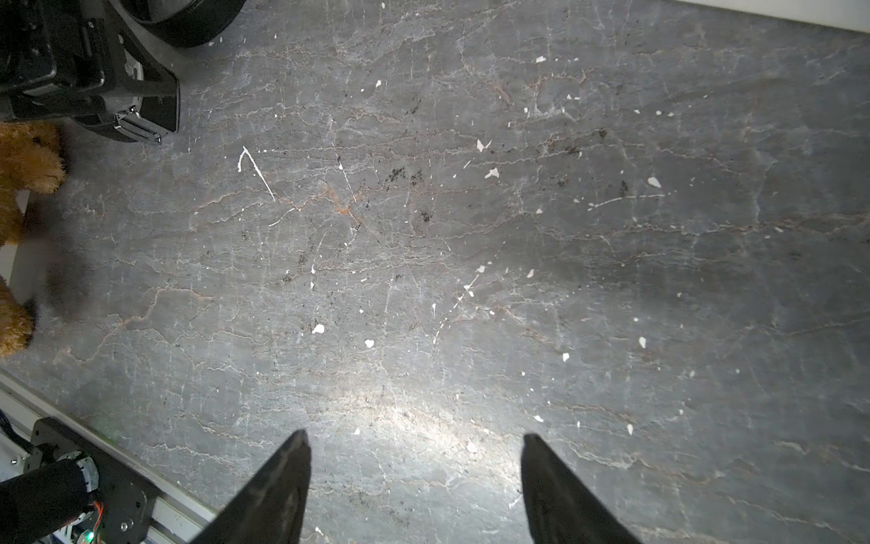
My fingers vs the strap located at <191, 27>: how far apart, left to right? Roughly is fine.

Left 24 cm.

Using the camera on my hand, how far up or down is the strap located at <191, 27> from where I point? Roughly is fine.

Up 16 cm.

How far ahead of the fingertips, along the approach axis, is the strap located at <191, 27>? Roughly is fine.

33 cm.

